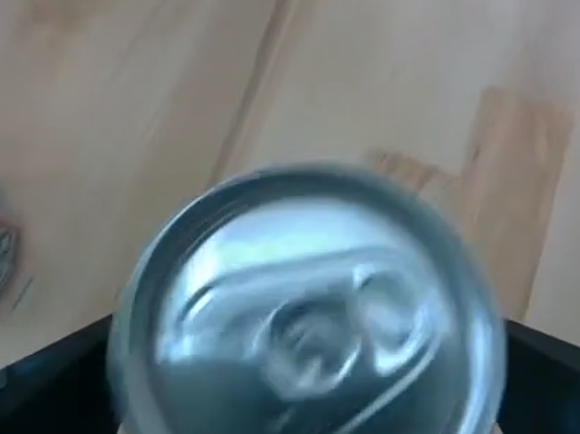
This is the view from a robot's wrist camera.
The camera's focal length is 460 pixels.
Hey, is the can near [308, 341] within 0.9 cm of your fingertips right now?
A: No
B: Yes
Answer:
A: No
